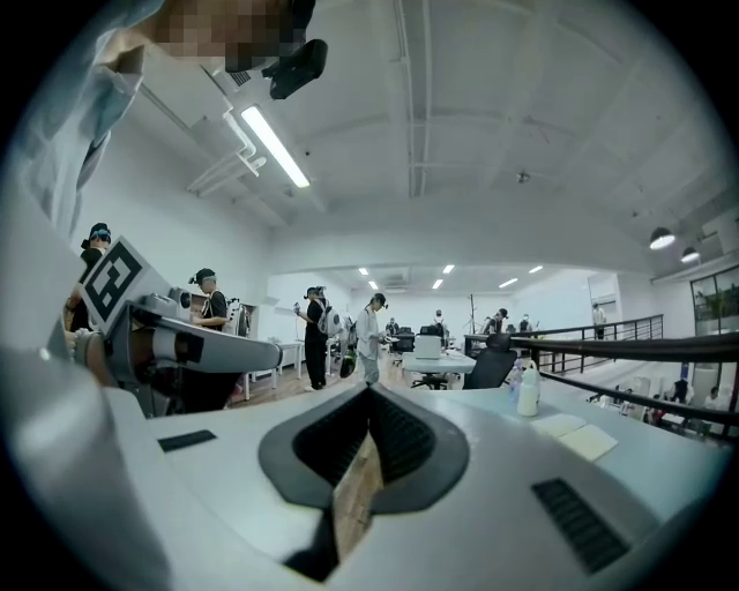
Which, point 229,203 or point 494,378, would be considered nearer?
point 494,378

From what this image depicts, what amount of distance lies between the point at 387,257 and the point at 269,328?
8.875 feet

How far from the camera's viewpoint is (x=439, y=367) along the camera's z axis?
1.58 m

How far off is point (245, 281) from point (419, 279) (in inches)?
169.69

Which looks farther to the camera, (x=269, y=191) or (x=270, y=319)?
(x=270, y=319)

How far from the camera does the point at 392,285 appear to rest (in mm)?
4998

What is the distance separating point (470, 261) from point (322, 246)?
8.427 ft

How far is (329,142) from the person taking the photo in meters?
1.83

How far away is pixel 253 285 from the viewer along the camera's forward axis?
2834 mm

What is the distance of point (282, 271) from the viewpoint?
10.354 ft

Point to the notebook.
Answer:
(582,436)

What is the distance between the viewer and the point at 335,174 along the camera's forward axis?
2417 millimetres

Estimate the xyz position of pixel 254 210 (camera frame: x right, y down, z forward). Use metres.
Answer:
(-2.218, -1.606, 2.635)

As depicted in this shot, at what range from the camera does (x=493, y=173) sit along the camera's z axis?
87.22 inches

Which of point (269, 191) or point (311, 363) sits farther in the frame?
point (311, 363)

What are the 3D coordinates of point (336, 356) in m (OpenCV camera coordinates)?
(-1.147, 1.764, 5.002)

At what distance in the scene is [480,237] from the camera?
256.5 cm

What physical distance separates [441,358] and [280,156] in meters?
2.93
